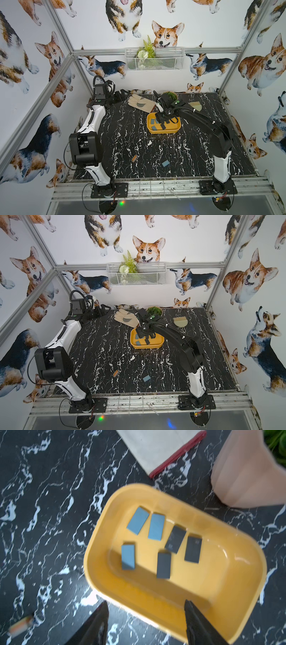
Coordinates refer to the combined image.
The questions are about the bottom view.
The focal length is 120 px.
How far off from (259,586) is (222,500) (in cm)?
13.6

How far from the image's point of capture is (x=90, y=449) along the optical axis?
24.8cm

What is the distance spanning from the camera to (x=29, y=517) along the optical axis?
25.8 cm

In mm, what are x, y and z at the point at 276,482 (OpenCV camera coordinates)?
(128, -48, 110)

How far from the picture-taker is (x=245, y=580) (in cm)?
17.7

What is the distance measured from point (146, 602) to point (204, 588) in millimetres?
113

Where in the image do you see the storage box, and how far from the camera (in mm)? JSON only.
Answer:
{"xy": [222, 578], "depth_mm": 217}

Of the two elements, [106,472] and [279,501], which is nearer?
[279,501]

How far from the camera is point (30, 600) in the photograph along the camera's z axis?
0.840 feet

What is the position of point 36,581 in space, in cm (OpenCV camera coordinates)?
(-21.7, 8.4, 25.5)

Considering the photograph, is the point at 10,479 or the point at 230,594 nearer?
the point at 230,594

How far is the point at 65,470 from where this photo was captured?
9.92 inches

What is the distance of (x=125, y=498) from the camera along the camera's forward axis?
19.5 centimetres

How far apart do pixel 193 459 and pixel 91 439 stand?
206 millimetres

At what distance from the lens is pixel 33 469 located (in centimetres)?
25.8

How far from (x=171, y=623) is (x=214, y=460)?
0.282m

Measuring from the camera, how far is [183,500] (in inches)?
9.09

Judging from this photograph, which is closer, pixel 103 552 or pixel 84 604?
pixel 103 552
